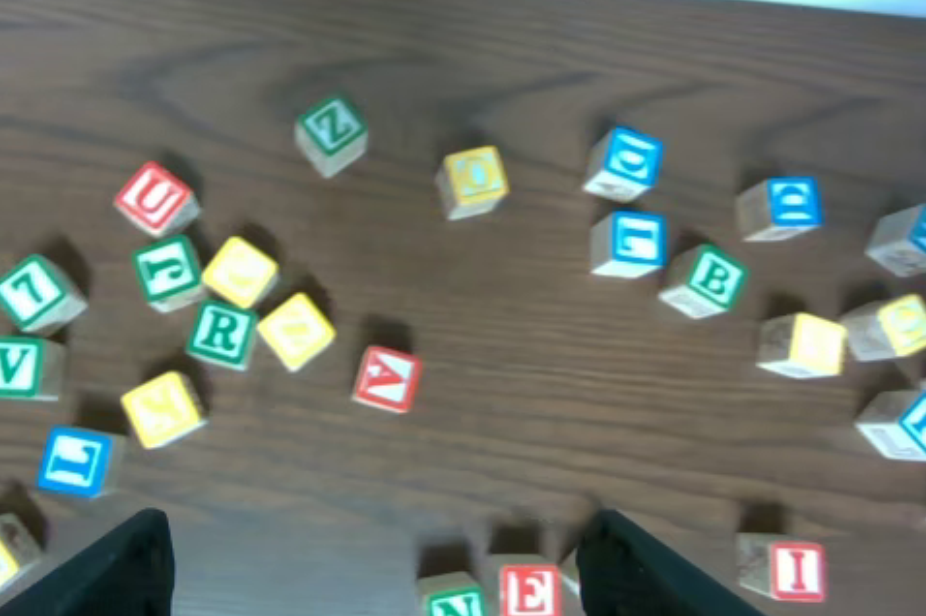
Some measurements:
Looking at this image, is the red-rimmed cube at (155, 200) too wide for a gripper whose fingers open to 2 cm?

Yes

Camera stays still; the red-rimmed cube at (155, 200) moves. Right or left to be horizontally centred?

Right

